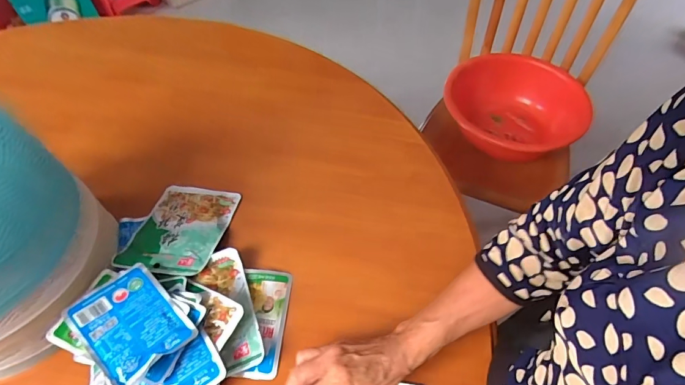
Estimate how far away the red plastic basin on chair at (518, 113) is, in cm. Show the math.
Opposite edges: (445, 106), (593, 107)
Actual span ~ 39.4 cm
Apparent span = sqrt((593 - 445)**2 + (107 - 106)**2) = 148 px
Focal length ~ 390 px
Depth = focal length * actual span / apparent span = 390 * 39.4 / 148 = 103.8 cm
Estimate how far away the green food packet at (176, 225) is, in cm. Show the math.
Opposite edges: (113, 264), (240, 195)
Actual span ~ 19.3 cm
Apparent span = sqrt((240 - 113)**2 + (264 - 195)**2) = 145 px
Depth = focal length * actual span / apparent span = 390 * 19.3 / 145 = 51.9 cm
